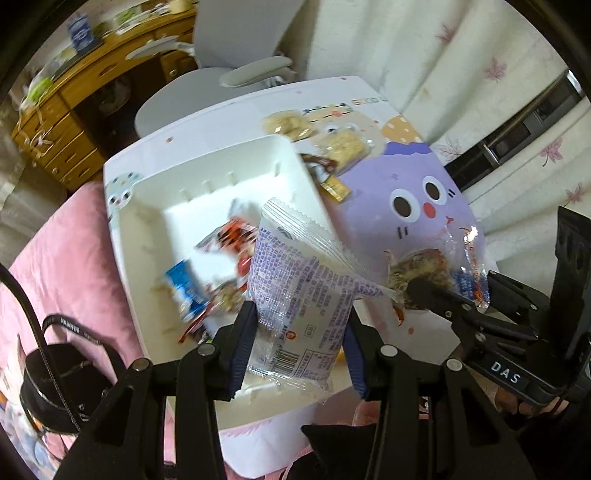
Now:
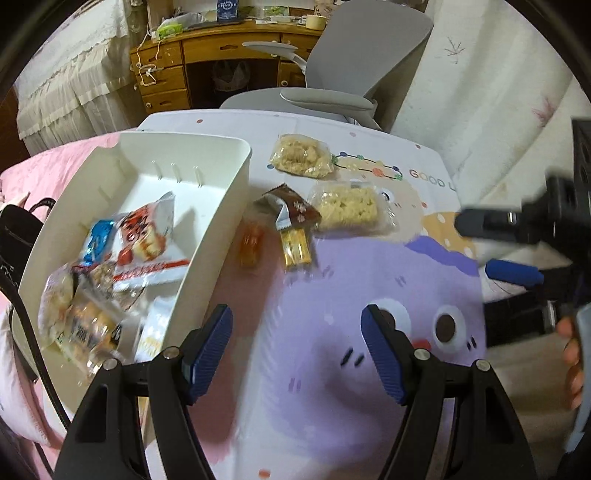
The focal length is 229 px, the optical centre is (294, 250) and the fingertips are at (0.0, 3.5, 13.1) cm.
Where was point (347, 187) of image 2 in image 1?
[331, 135]
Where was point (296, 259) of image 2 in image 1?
[342, 194]
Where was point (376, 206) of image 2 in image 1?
[358, 138]
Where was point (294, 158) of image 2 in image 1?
[287, 131]
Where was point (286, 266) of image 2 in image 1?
[339, 201]
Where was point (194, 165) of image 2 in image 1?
[228, 171]
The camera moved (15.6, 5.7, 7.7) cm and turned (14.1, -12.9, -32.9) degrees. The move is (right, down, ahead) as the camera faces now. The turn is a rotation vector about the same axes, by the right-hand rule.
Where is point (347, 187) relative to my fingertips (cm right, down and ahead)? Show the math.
In image 1: (331, 135)
Lens distortion: too large to triangulate
Depth by eye ~ 28.7 cm
Right of the camera ~ 6.9 cm
Down from the camera ~ -8.3 cm
Offset = (right, down, depth) - fingertips = (6.9, -8.3, 28.7) - (0.0, 3.5, 13.1) = (6.9, -11.8, 15.6) cm
Would closing now pinch that exact spot? no
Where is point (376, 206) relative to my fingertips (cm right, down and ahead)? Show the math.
In image 1: (358, 138)
Lens distortion: too large to triangulate
Depth by eye ~ 27.0 cm
Right of the camera ~ 10.3 cm
Down from the camera ~ -5.5 cm
Offset = (right, down, depth) - fingertips = (10.3, -5.5, 27.0) - (0.0, 3.5, 13.1) = (10.3, -9.0, 13.9) cm
Would closing now pinch that exact spot? no
